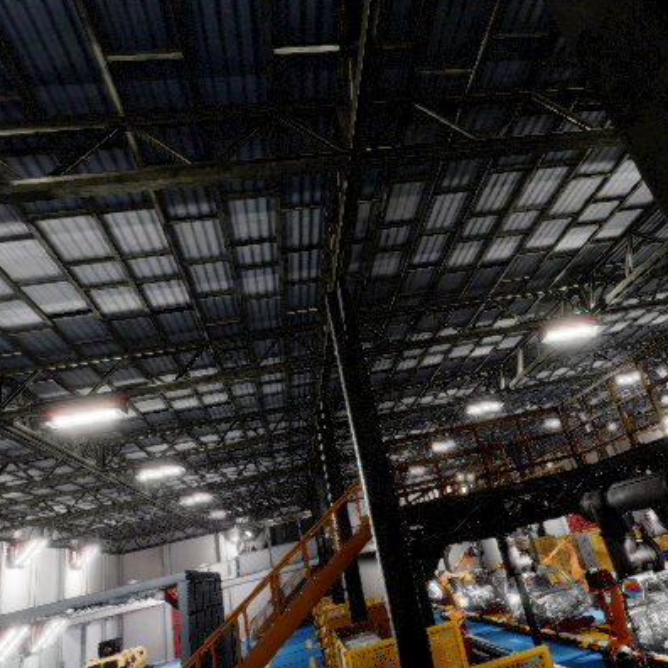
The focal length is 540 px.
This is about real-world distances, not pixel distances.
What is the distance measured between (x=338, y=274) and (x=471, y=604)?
2144 centimetres

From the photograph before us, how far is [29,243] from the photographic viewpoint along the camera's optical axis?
9.12 m

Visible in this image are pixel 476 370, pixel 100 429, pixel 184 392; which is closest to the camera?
pixel 184 392

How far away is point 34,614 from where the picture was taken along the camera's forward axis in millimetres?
20513

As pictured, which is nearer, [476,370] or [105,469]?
[105,469]

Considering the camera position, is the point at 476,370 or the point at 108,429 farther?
the point at 476,370

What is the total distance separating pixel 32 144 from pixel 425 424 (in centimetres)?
2588

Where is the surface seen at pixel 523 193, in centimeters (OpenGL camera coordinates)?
(382, 286, -1030)

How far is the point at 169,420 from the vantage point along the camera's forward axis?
1980 cm

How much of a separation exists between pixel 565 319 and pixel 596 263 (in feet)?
5.69

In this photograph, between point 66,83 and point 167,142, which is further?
point 167,142

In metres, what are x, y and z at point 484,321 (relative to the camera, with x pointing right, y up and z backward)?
(4.82, 0.48, -16.79)

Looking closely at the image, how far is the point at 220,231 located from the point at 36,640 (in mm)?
24099

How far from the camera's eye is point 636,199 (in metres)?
11.4

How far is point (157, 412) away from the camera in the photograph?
1848 cm

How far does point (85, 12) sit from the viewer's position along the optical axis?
5499mm

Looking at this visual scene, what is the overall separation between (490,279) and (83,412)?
10.2m

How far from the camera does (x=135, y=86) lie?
6543 mm

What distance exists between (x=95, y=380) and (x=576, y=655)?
1494 cm

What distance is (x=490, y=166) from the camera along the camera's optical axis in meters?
9.16

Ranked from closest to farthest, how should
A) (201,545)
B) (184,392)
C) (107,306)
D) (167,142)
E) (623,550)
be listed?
(167,142) → (623,550) → (107,306) → (184,392) → (201,545)

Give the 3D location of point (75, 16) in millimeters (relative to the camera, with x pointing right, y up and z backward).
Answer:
(-2730, 3397, -5591)

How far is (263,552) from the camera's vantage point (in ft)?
120
